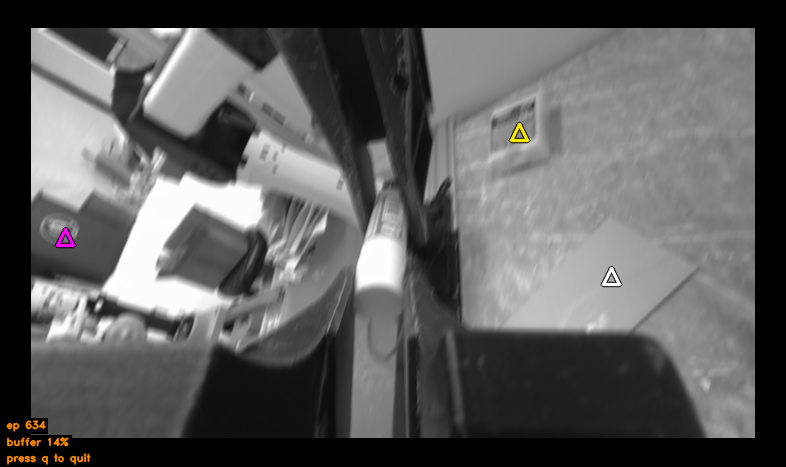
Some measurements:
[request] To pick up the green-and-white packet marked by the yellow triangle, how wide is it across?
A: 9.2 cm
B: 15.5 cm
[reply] A
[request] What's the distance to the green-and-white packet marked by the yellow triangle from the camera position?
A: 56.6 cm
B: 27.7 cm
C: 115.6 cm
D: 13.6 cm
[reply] A
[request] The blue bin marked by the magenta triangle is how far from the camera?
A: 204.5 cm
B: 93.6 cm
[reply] A
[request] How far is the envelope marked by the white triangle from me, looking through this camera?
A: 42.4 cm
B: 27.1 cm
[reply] A
